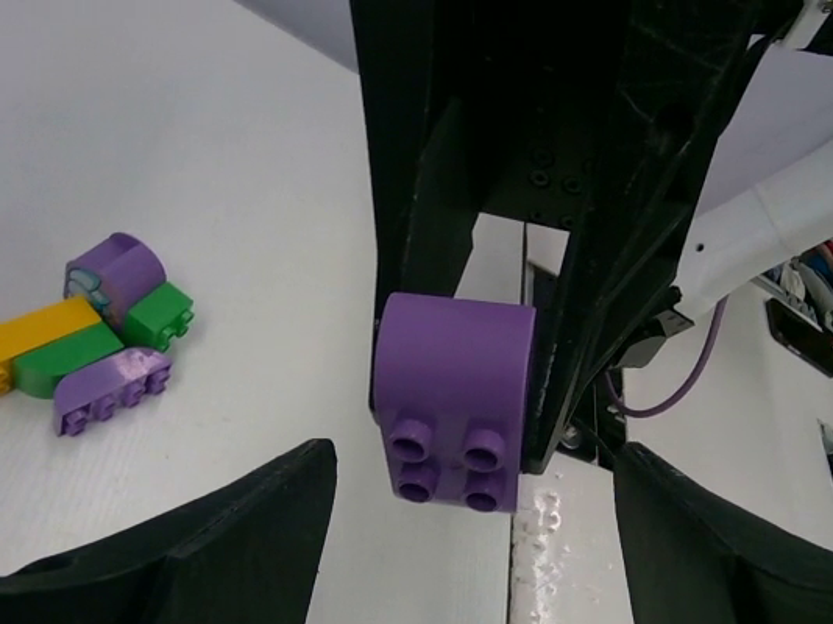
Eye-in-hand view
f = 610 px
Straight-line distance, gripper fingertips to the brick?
26 mm

